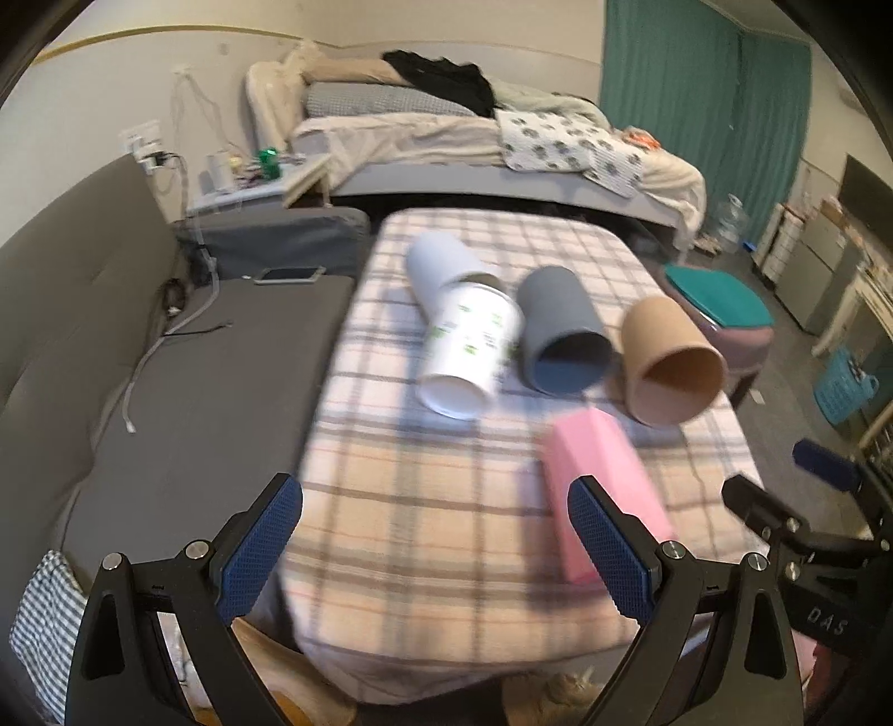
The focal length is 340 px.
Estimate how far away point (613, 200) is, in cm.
123.3
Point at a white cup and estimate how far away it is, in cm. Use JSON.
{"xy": [473, 334], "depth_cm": 22.5}
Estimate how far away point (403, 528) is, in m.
0.20
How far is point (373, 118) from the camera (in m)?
1.12
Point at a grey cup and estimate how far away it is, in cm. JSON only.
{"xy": [565, 349], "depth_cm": 28.7}
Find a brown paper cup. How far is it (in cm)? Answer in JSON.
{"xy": [674, 371], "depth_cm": 25.9}
